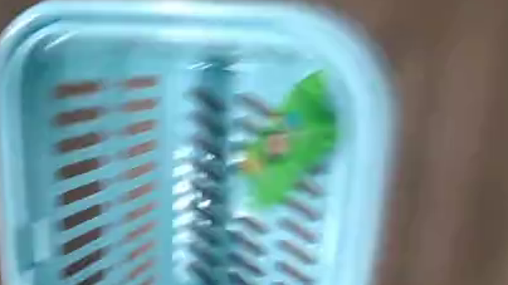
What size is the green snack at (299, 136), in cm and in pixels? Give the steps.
Actual size ≈ 10.6 cm
Edges: (254, 196), (328, 98)
Size in the image = √((328 - 254)² + (196 - 98)²) = 123 px
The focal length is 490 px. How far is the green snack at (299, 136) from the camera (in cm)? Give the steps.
Depth = focal length × actual size / size in the image = 490 × 10.6 / 123 = 42.2 cm
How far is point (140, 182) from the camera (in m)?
0.430
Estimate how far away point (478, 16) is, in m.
0.359
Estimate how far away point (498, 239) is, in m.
0.395
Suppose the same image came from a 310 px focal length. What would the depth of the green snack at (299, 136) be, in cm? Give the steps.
Depth = focal length × actual size / size in the image = 310 × 10.6 / 123 = 26.7 cm
